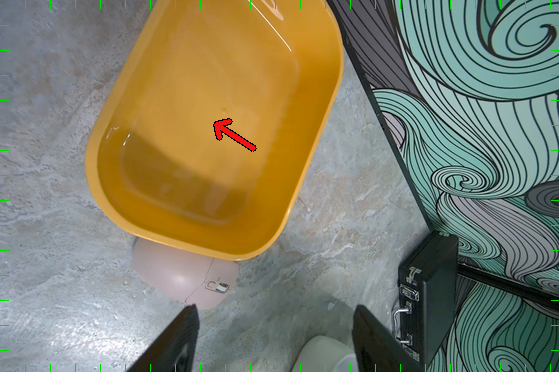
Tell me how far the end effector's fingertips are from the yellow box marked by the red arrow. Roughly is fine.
That's about 7 inches.
